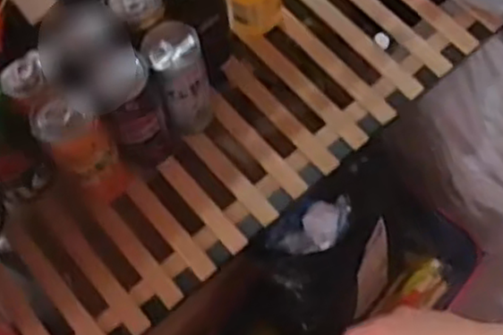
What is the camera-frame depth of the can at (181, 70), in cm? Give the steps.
Edges: (160, 23), (204, 128)
Actual size parallel to the image plane ≈ 10.9 cm
Apparent size = √((204 − 160)² + (128 − 23)²) = 114 px
Focal length ≈ 690 px
Distance from the camera = focal length × actual size ÷ apparent size = 690 × 10.9 ÷ 114 = 66.0 cm
